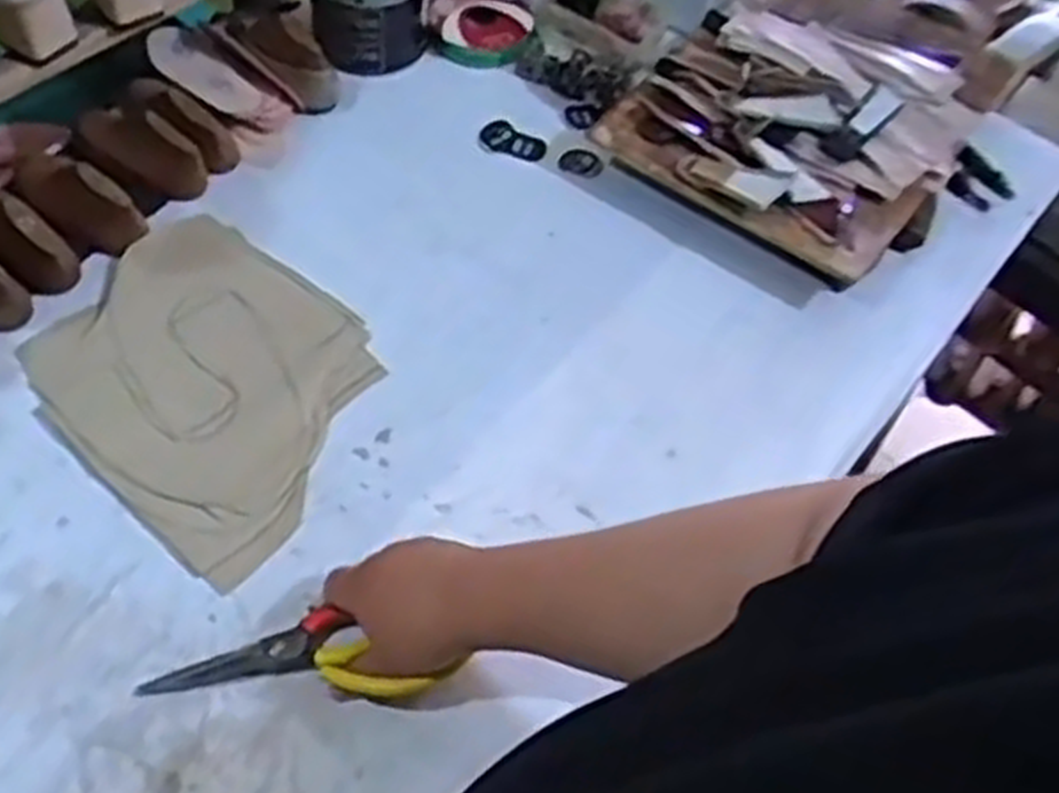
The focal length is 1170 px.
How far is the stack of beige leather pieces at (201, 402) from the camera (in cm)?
86.8
